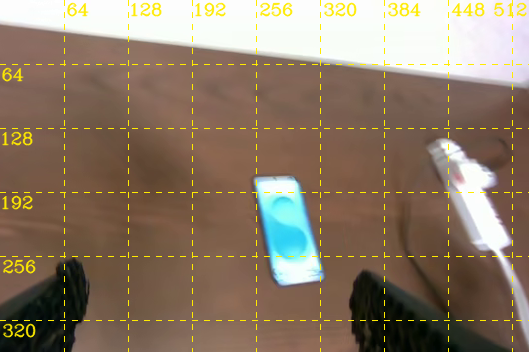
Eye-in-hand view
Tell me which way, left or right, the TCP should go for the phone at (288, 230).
right

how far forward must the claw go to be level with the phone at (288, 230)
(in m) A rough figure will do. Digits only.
0.32

